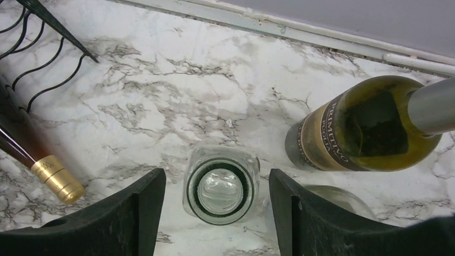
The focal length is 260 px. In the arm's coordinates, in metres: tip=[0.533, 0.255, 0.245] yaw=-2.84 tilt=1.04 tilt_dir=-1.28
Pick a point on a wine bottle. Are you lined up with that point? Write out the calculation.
Wine bottle: pixel (3, 126)
Going straight down, the gripper lands at: (220, 180)
Gap right in the image ≈ -0.267 m
Gap up in the image ≈ 0.065 m
Image right, in the arm's axes = (cos(yaw), sin(yaw)) = (cos(-2.84), sin(-2.84)) = (-0.955, -0.297)
Image up, in the arm's axes = (-sin(yaw), cos(yaw)) = (0.297, -0.955)
Move = gap right × image right + gap up × image up = -0.267 × (-0.955, -0.297) + 0.065 × (0.297, -0.955) = (0.274, 0.017) m
Goal = tip + move = (0.533, 0.255) + (0.274, 0.017) = (0.807, 0.272) m
Length of the move = √(0.274² + 0.017²) = 0.275 m
Lined up (within 0.02 m)? 0.275 ≥ 0.02, so no
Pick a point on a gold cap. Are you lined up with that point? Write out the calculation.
Gold cap: pixel (48, 169)
Going straight down, the gripper lands at: (220, 180)
Gap right in the image ≈ -0.211 m
Gap up in the image ≈ 0.012 m
Image right, in the arm's axes = (cos(yaw), sin(yaw)) = (cos(-2.84), sin(-2.84)) = (-0.955, -0.297)
Image up, in the arm's axes = (-sin(yaw), cos(yaw)) = (0.297, -0.955)
Move = gap right × image right + gap up × image up = -0.211 × (-0.955, -0.297) + 0.012 × (0.297, -0.955) = (0.205, 0.051) m
Goal = tip + move = (0.533, 0.255) + (0.205, 0.051) = (0.738, 0.306) m
Length of the move = √(0.205² + 0.051²) = 0.211 m
Lined up (within 0.02 m)? 0.211 ≥ 0.02, so no
